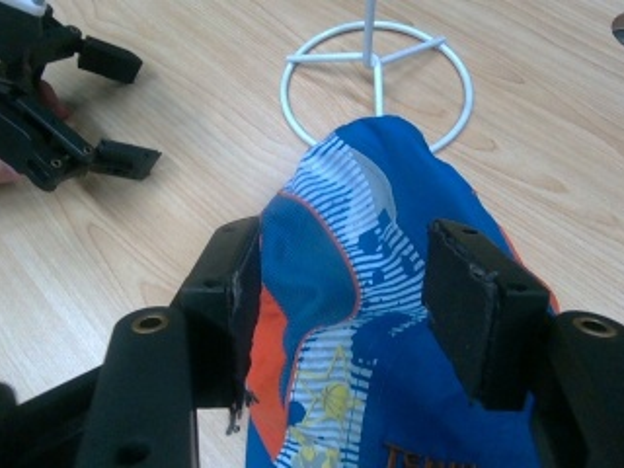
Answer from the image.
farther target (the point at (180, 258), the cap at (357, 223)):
The point at (180, 258).
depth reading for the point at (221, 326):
7.4 cm.
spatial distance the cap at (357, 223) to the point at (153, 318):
15.9 cm.
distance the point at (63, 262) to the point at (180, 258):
7.4 cm.
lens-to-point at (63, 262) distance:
25.8 cm.
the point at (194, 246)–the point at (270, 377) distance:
10.1 cm.
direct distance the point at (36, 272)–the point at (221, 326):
23.9 cm.
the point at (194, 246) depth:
26.1 cm.
